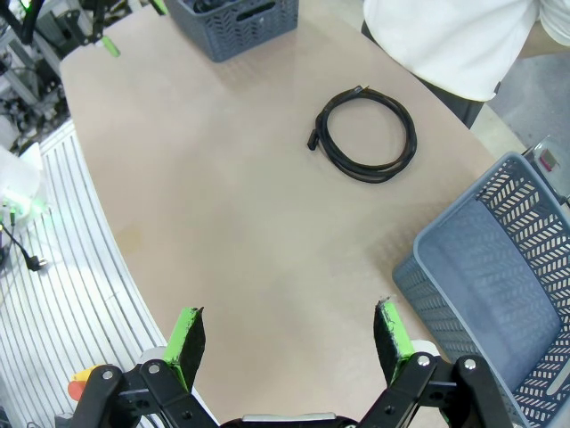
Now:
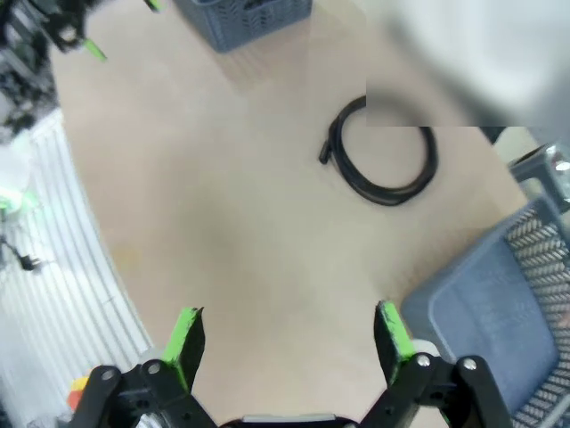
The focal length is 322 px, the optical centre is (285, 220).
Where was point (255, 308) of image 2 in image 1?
[253, 279]
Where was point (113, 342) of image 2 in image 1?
[116, 336]
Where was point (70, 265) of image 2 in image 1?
[77, 265]
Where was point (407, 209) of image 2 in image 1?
[392, 184]
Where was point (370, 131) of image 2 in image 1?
[353, 120]
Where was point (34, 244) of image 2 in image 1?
[41, 247]
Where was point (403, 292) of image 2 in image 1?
[394, 261]
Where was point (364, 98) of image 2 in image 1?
[348, 92]
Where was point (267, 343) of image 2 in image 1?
[265, 313]
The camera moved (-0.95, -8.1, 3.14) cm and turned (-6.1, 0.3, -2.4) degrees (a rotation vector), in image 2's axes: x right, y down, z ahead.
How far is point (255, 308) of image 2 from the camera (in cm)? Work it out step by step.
Same point in image 1: (253, 279)
Lens distortion: small
Without the rotation = (253, 279) rotated by (6.1, -0.3, 2.4) degrees = (250, 243)
Shift in y = 243 - 308 = -65 px
Pixels from centre = 243 - 220 = 23 px
Depth = (focal length · move down - pixels from centre · move ahead) / shift = (322 · (-8.1) - 23 · 3.14) / (-65) = (-2608.2 - 72.22) / (-65) = -2680.42 / (-65) = 41.2 cm
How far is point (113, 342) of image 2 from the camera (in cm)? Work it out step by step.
Same point in image 1: (116, 336)
Lens distortion: too large to triangulate
Depth ≈ 52.6 cm
